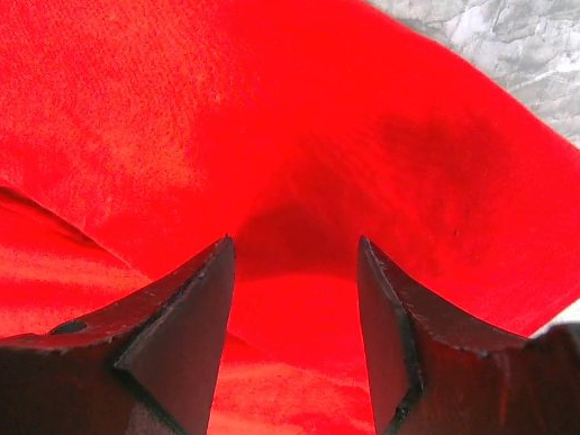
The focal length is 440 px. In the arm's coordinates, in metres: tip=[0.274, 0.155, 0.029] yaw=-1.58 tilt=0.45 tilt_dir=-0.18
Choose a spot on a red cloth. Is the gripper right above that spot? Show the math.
Red cloth: at (162, 90)
Going straight down, the gripper lands at: (293, 233)
Gap right in the image ≈ -0.040 m
Gap up in the image ≈ 0.052 m
Image right, in the arm's axes = (cos(yaw), sin(yaw)) = (cos(-1.58), sin(-1.58)) = (-0.009, -1.000)
Image up, in the arm's axes = (-sin(yaw), cos(yaw)) = (1.000, -0.009)
Move = gap right × image right + gap up × image up = -0.040 × (-0.009, -1.000) + 0.052 × (1.000, -0.009) = (0.052, 0.040) m
Target = tip + move = (0.274, 0.155) + (0.052, 0.040) = (0.326, 0.195) m
Distance to move = √(0.052² + 0.040²) = 0.066 m
Lined up (within 0.02 m)? 0.066 ≥ 0.02, so no
